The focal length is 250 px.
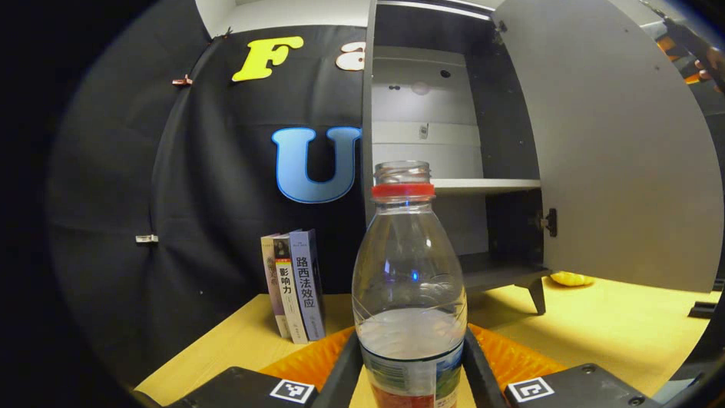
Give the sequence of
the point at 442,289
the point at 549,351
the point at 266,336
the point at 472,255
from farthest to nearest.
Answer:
the point at 472,255, the point at 266,336, the point at 549,351, the point at 442,289

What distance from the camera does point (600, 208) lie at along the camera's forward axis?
0.789 ft

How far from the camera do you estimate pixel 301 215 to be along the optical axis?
80.7cm

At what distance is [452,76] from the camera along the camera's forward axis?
0.69 meters

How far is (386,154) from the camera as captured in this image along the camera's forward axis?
2.146 ft

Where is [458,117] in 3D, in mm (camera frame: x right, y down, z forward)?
(287, -309, 677)

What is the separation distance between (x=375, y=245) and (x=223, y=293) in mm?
916

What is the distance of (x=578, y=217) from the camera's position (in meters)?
0.29

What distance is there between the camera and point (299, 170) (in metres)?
0.81

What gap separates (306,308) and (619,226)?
567 millimetres

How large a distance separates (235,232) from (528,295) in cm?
94.9

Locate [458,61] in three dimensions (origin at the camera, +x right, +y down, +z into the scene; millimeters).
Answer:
(312, -591, 698)

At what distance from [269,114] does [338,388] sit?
951 millimetres

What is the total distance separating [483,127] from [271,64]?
2.966ft

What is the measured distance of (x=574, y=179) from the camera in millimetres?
297

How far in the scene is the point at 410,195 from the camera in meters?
0.10

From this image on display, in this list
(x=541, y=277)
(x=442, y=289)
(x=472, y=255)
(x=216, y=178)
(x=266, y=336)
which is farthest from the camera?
(x=216, y=178)

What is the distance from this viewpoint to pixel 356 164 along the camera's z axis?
0.84 meters

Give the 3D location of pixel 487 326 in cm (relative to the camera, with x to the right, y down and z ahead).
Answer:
(24.7, 29.2, 40.3)

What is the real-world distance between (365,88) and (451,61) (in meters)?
0.56

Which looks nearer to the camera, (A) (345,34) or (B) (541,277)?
(B) (541,277)

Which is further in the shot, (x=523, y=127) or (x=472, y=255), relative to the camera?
(x=472, y=255)

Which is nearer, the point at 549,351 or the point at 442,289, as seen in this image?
the point at 442,289
